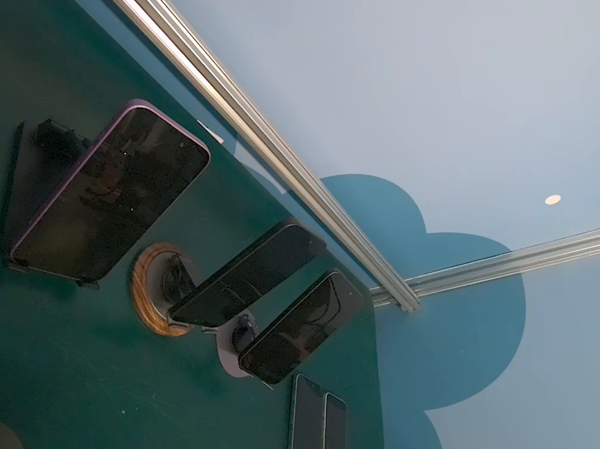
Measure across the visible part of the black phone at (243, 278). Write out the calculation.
True size ~ 14.6 cm
Edges: (184, 322), (309, 231)
Size in pixels = sqrt((309 - 184)**2 + (322 - 231)**2) = 155 px
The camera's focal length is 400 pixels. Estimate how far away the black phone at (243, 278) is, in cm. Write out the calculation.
Depth = focal length * true size / size in pixels = 400 * 14.6 / 155 = 37.7 cm
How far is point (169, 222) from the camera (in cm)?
44.5
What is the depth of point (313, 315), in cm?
43.2
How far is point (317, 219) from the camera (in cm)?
72.5
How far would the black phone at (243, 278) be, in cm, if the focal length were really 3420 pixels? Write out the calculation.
Depth = focal length * true size / size in pixels = 3420 * 14.6 / 155 = 322.1 cm
